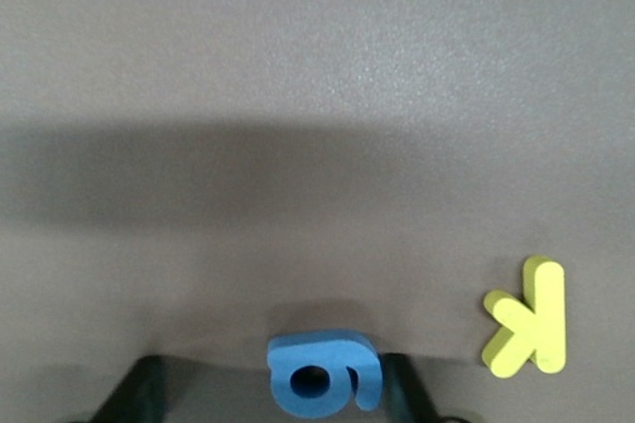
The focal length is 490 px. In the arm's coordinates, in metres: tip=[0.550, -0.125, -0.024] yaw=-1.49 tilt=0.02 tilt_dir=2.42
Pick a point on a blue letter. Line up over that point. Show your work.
Blue letter: at (323, 371)
Spot straight below the gripper: (275, 371)
Error right in the picture: about 0.016 m
Error up in the picture: about 0.010 m
Picture right, in the arm's axes = (cos(yaw), sin(yaw)) = (cos(-1.49), sin(-1.49)) = (0.081, -0.997)
Picture up, in the arm's axes = (-sin(yaw), cos(yaw)) = (0.997, 0.081)
Move = error right * picture right + error up * picture up = 0.016 * (0.081, -0.997) + 0.010 * (0.997, 0.081) = (0.011, -0.015) m
Target = tip + move = (0.550, -0.125) + (0.011, -0.015) = (0.561, -0.140) m
Distance to move = sqrt(0.011^2 + (-0.015)^2) = 0.019 m
Lined up already (within 0.02 m)? 0.019 < 0.02, so yes
